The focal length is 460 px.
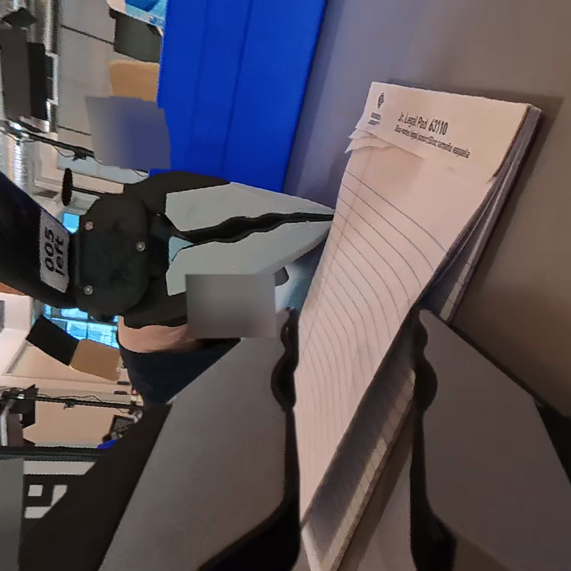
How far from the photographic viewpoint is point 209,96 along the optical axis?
1.186 ft

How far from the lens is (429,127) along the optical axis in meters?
0.17

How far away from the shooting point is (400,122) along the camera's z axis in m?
0.20

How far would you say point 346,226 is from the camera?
0.760ft

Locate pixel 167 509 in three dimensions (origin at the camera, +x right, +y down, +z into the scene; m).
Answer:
(-0.018, 0.035, 0.071)

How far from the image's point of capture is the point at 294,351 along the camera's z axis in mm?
121

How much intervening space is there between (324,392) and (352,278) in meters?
0.06

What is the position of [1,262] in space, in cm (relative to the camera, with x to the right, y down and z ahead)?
(-12.9, -0.7, 24.4)

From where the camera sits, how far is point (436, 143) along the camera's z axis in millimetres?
166

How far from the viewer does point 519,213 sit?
0.12 metres

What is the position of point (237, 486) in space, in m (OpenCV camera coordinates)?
(-0.007, 0.034, 0.074)

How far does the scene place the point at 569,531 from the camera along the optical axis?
58 mm

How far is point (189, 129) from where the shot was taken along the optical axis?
0.36 m
